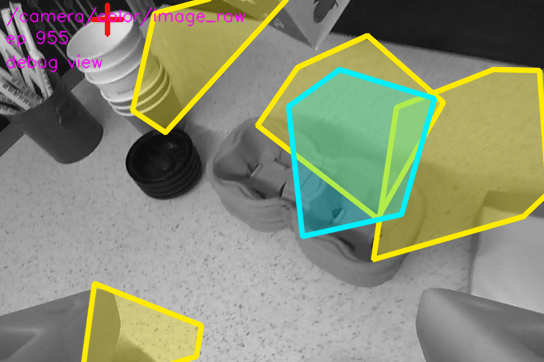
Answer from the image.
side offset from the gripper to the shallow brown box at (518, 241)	239 mm to the right
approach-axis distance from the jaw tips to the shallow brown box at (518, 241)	214 mm
